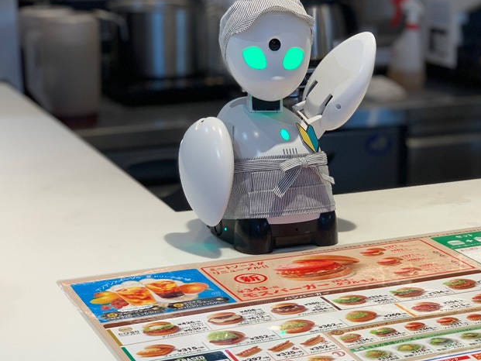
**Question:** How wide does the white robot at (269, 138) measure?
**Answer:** 0.14m

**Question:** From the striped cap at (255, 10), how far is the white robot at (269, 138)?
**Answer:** 0.13m

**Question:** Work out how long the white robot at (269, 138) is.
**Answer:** 0.25m

